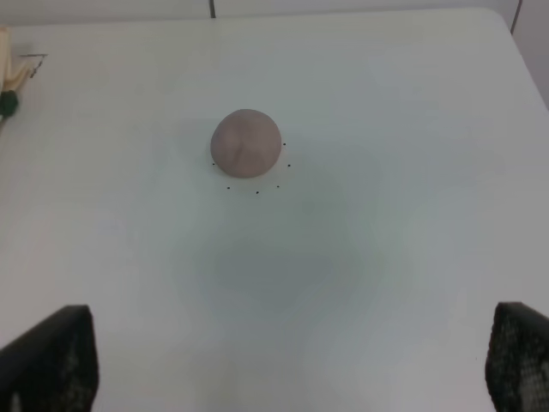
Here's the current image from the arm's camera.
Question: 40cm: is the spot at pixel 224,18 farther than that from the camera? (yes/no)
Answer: yes

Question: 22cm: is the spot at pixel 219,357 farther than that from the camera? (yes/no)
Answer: yes

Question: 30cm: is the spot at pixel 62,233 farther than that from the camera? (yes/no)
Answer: yes

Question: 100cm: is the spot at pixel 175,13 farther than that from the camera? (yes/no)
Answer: no

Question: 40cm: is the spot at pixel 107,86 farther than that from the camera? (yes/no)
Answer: yes

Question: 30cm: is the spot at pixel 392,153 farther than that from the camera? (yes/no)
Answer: yes

